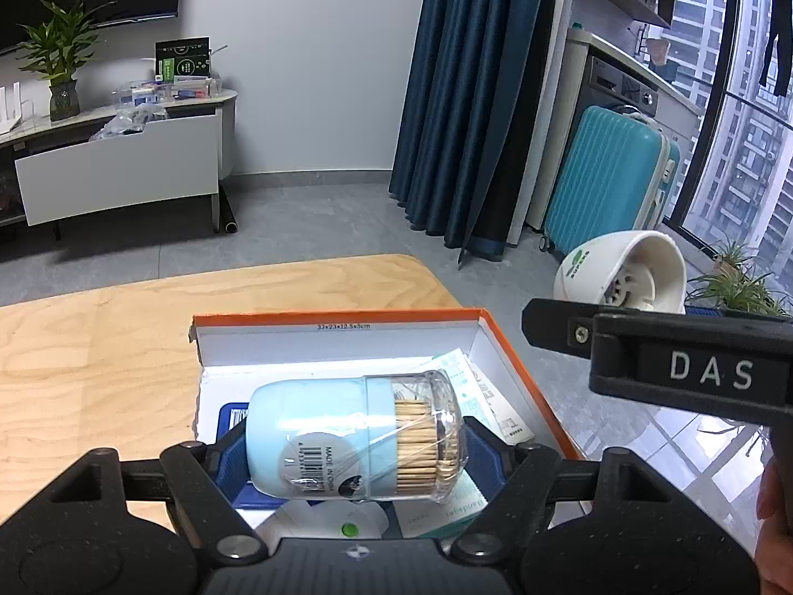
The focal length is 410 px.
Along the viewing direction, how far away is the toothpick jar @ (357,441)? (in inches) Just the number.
4.9

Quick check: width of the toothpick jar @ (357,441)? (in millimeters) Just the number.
42

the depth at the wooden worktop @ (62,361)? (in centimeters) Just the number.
26.4

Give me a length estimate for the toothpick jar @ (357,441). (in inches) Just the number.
2.8

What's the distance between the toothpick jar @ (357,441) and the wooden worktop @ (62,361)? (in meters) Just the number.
0.276

